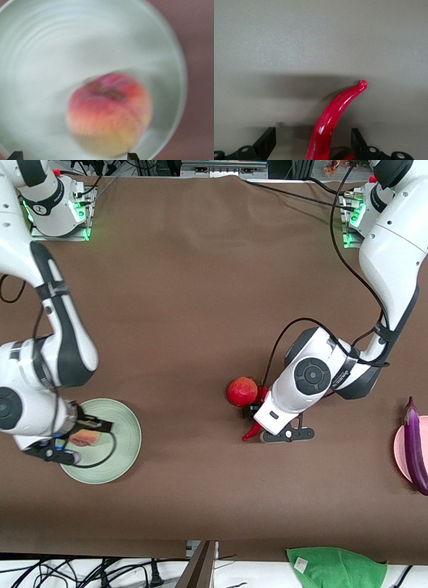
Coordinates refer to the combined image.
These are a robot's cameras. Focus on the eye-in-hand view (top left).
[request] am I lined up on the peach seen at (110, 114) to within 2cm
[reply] no
